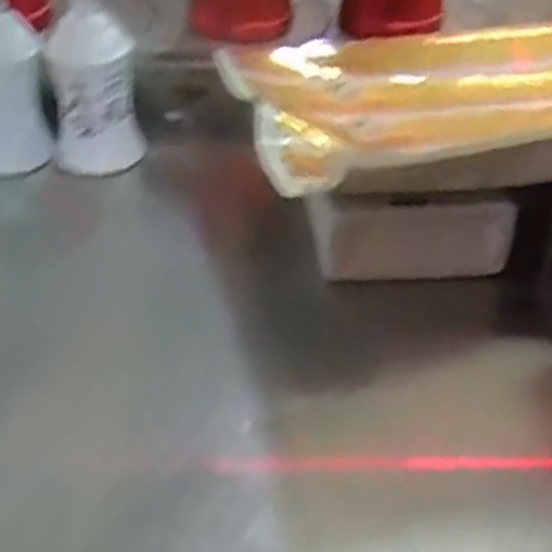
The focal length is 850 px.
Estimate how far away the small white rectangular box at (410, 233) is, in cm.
47.1
